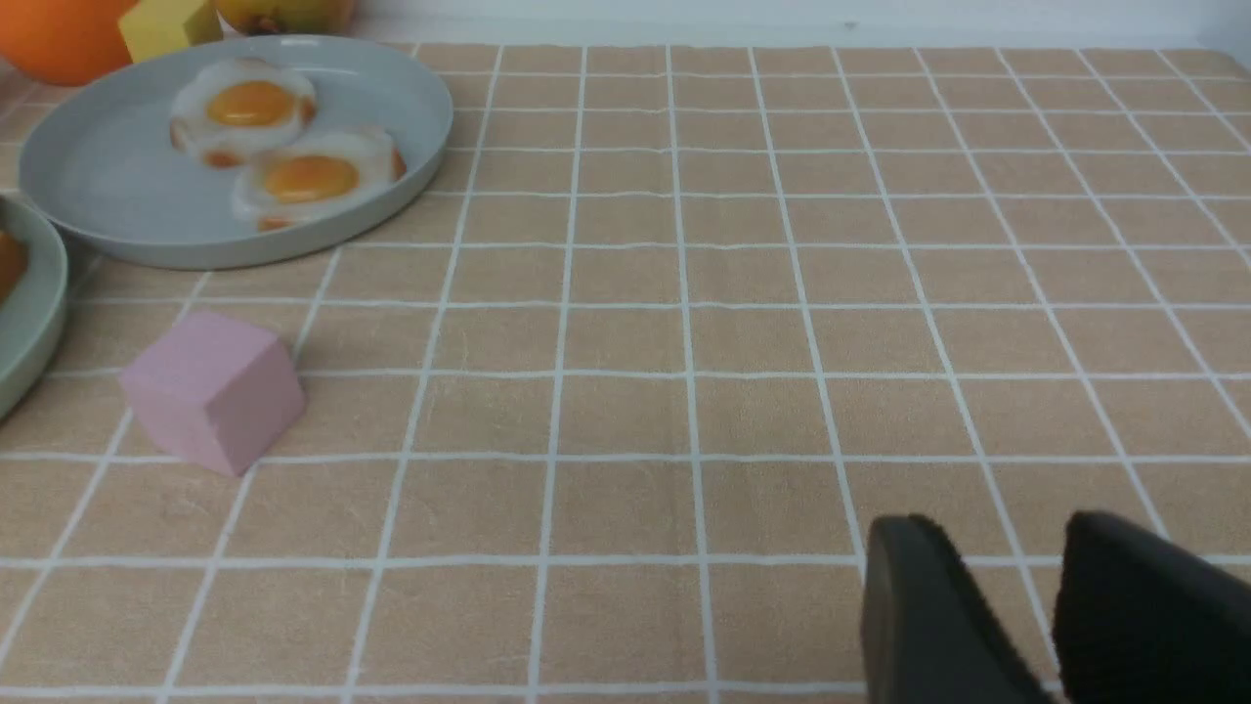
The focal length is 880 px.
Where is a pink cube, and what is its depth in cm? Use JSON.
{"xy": [212, 387], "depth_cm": 26.6}
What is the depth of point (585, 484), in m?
0.285
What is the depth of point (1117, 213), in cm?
40.2
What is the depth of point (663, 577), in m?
0.260
